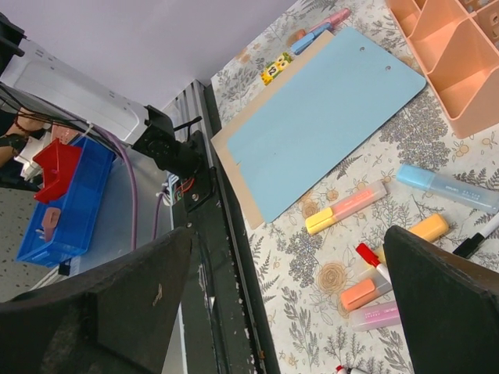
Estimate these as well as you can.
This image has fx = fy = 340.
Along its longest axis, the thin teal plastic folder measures 30.8 centimetres.
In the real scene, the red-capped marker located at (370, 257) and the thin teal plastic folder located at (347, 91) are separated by 27.7 centimetres, point to point.
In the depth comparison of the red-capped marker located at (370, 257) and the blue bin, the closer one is the red-capped marker.
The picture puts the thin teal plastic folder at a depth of 53.3 centimetres.
